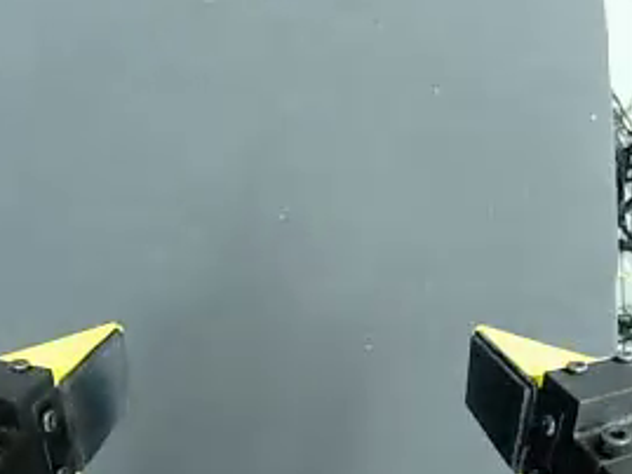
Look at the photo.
Could you estimate how far the tabletop seen at column 254, row 76 is from the camera? -> 32.3 cm from the camera.
Tell me the distance from the camera to the point at column 325, row 17. -> About 33.7 cm from the camera.
depth of the point at column 243, row 386 -> It's roughly 28.6 cm from the lens.
how far away is the point at column 325, row 17 from the tabletop seen at column 254, row 76 -> 7.2 cm
Next, the distance between the point at column 311, row 10 and the point at column 210, row 24. -> approx 7.5 cm
Estimate the true distance between the point at column 360, row 184 and the point at column 243, row 386. -> roughly 14.6 cm
Quick sanity check: the point at column 360, row 184 more than 10 cm out from the camera? -> Yes.
How far away from the viewer does the point at column 499, row 195 sit? -> Around 32.7 cm.
